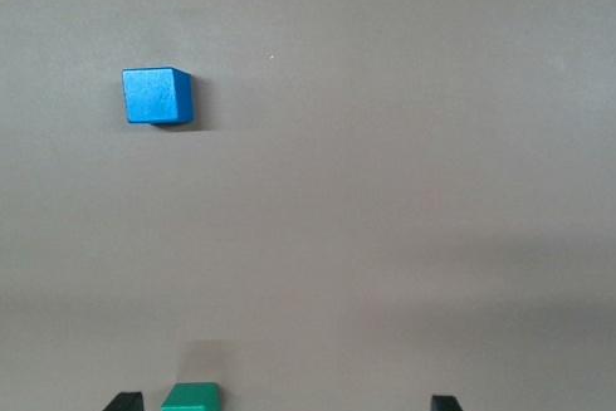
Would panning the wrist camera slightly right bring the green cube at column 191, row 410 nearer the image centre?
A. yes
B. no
B
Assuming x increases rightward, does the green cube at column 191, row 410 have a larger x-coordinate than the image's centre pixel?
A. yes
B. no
B
